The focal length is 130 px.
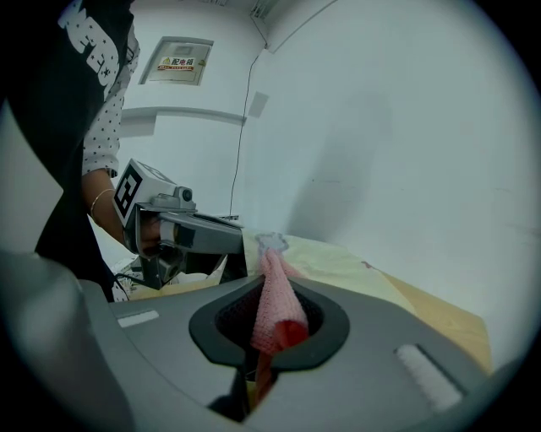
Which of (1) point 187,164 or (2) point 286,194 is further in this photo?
(1) point 187,164

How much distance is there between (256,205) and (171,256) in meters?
0.83

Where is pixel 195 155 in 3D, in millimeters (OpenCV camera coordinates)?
(-552, -416, 800)

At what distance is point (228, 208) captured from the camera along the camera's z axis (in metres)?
1.04

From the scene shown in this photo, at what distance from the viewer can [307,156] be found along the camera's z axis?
53.5 centimetres

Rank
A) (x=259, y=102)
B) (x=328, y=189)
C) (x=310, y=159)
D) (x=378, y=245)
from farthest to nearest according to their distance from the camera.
(x=259, y=102)
(x=310, y=159)
(x=328, y=189)
(x=378, y=245)

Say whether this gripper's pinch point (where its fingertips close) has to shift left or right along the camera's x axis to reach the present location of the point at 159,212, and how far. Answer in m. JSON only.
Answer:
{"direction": "left", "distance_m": 0.118}

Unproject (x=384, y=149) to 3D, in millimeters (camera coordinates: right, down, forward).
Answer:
(325, -184, 276)

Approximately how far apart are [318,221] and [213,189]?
80.3 centimetres

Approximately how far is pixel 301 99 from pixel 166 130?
894 millimetres

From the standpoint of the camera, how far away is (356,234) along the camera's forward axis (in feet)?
1.24

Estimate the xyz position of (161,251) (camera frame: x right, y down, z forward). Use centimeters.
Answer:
(-14.5, 5.0, 13.3)

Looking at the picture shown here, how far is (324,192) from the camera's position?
480 millimetres

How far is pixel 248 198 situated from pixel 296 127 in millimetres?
639

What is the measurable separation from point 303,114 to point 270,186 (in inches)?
17.51

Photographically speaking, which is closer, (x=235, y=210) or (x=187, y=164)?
(x=187, y=164)

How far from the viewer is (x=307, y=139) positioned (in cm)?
52.2

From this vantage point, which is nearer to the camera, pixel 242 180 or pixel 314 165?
pixel 314 165

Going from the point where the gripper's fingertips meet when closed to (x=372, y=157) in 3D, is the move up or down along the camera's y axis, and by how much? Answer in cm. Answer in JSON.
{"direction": "up", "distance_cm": 22.2}

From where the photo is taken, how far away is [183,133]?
712mm

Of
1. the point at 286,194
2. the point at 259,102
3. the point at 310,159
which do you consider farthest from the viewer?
the point at 259,102

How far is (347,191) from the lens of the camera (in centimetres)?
39.9

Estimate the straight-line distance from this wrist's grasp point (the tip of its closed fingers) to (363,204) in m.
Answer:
0.39

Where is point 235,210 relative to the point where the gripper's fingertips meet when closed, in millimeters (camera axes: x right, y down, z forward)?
(-307, -74, 967)

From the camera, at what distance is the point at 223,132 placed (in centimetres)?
84.3

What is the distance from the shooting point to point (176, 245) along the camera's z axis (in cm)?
11.7

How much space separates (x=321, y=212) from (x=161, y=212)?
19.64 inches
